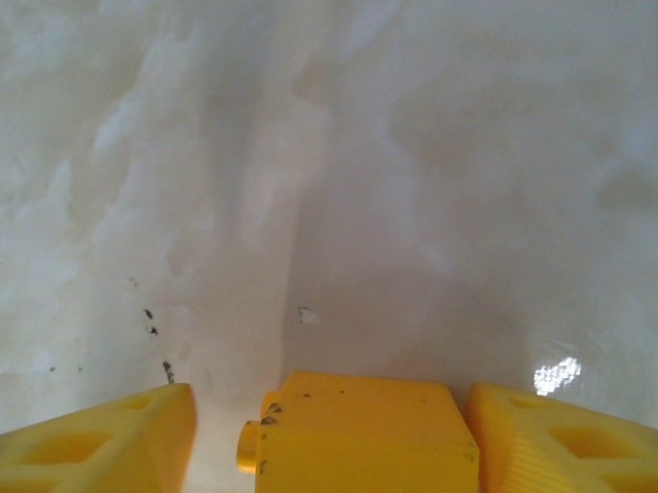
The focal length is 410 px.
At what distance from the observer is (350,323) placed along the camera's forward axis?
0.099m

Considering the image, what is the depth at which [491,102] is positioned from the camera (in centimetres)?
9.4

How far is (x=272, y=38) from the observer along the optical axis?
0.099 meters

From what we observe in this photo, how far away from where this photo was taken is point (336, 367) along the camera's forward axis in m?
0.100

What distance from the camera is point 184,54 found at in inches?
3.99

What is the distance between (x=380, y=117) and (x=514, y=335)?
2.39 inches

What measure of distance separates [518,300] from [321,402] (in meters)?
0.052

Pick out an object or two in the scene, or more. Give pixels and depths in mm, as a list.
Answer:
- yellow brick (356, 430): 71 mm
- counter (329, 154): 98 mm

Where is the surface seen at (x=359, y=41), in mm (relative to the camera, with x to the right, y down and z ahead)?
(7, -50, 97)

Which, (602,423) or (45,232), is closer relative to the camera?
(602,423)

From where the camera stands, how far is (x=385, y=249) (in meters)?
0.098

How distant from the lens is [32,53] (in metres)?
0.106

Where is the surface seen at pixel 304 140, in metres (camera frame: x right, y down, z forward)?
(-0.006, -0.027, 0.099)

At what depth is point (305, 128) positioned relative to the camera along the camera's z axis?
0.099 meters

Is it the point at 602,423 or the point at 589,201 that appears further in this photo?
the point at 589,201

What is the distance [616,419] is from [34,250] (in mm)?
139
